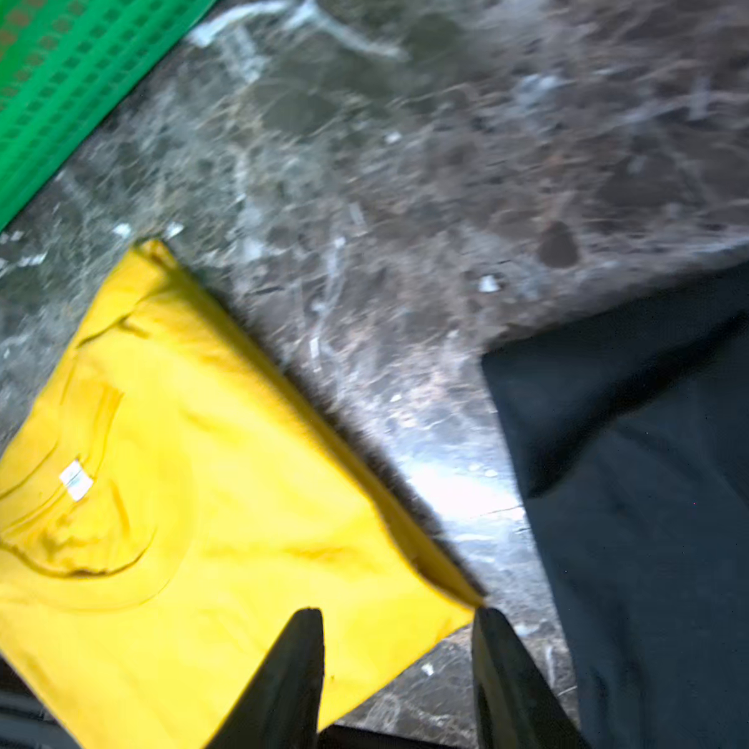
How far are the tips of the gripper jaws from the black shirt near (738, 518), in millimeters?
142 mm
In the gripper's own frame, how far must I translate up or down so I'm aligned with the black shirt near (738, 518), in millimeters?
down by 24 mm
